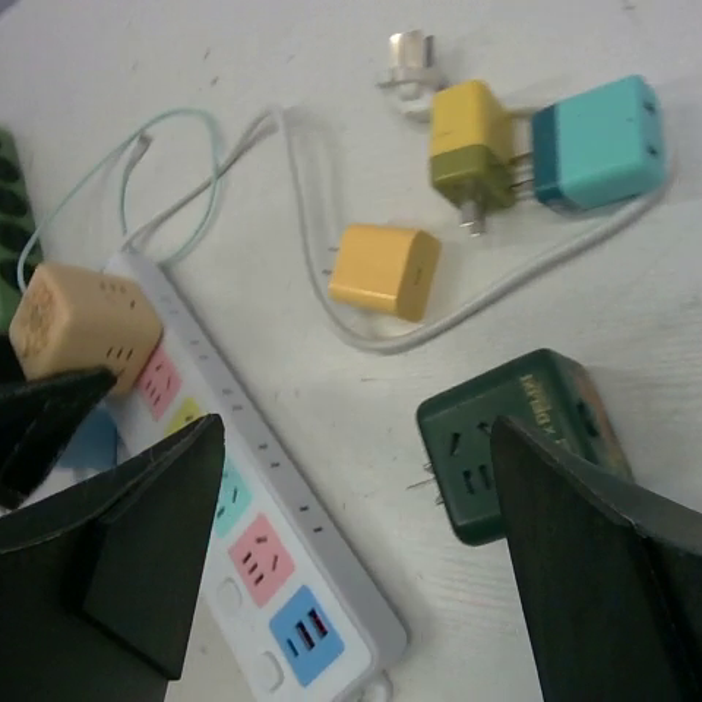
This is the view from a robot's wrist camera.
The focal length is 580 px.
<question>To find the teal plug at 600,149 in the image after spotting the yellow plug at 385,266, should I look right or left?</question>
<answer>right</answer>
<question>Is it false that the teal plug at 600,149 sits right of the photo's centre?</question>
<answer>no</answer>
